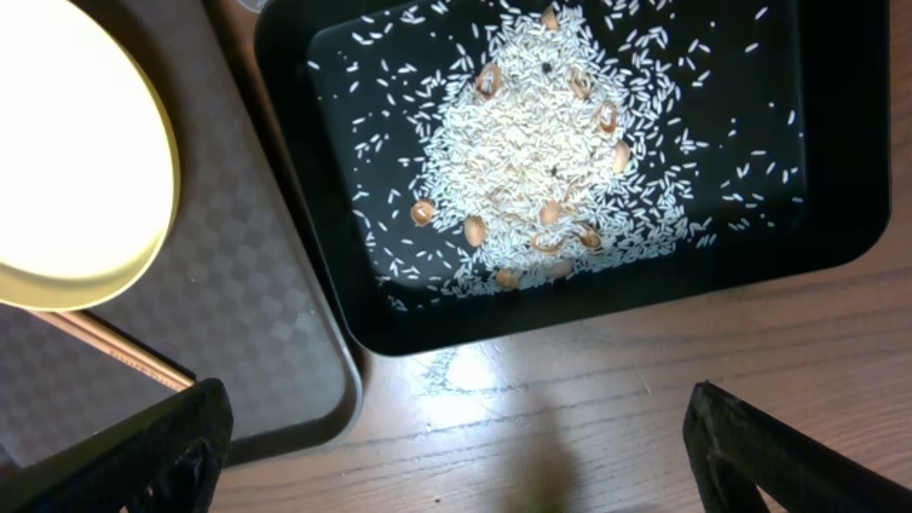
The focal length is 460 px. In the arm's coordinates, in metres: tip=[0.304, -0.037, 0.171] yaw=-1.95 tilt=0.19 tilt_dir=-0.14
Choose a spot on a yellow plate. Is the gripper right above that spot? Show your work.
Yellow plate: at (90, 171)
Spot straight below the gripper: (467, 240)
Gap right in the image ≈ -0.226 m
Gap up in the image ≈ 0.039 m
Image right, in the arm's axes = (cos(yaw), sin(yaw)) = (cos(-1.95), sin(-1.95)) = (-0.370, -0.929)
Image up, in the arm's axes = (-sin(yaw), cos(yaw)) = (0.929, -0.370)
Move = gap right × image right + gap up × image up = -0.226 × (-0.370, -0.929) + 0.039 × (0.929, -0.370) = (0.120, 0.196) m
Target = tip + move = (0.304, -0.037) + (0.120, 0.196) = (0.424, 0.159) m
Distance to move = √(0.120² + 0.196²) = 0.230 m
Lined up (within 0.02 m)? 0.230 ≥ 0.02, so no
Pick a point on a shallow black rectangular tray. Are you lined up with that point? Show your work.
Shallow black rectangular tray: at (828, 42)
Spot straight below the gripper: (467, 240)
Gap right in the image ≈ 0.171 m
Gap up in the image ≈ 0.103 m
Image right, in the arm's axes = (cos(yaw), sin(yaw)) = (cos(-1.95), sin(-1.95)) = (-0.370, -0.929)
Image up, in the arm's axes = (-sin(yaw), cos(yaw)) = (0.929, -0.370)
Move = gap right × image right + gap up × image up = 0.171 × (-0.370, -0.929) + 0.103 × (0.929, -0.370) = (0.032, -0.197) m
Target = tip + move = (0.304, -0.037) + (0.032, -0.197) = (0.336, -0.234) m
Distance to move = √(0.032² + (-0.197)²) = 0.200 m
Lined up (within 0.02 m)? 0.200 ≥ 0.02, so no
